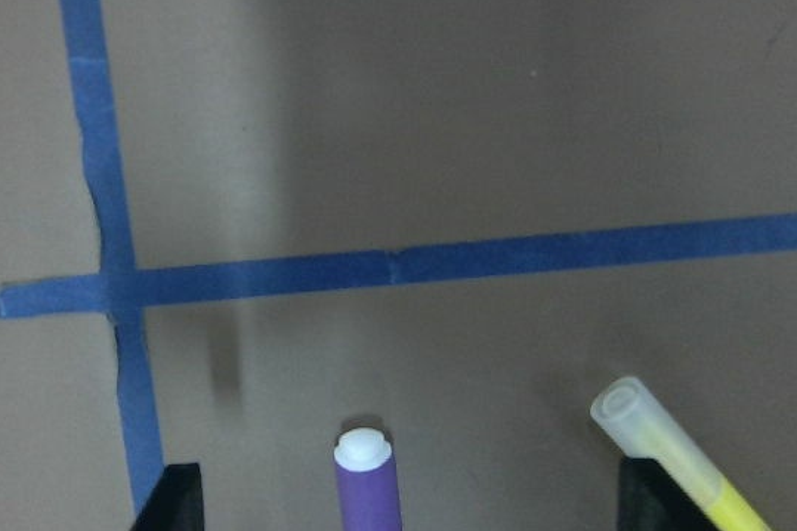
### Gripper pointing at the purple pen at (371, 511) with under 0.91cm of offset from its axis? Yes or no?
No

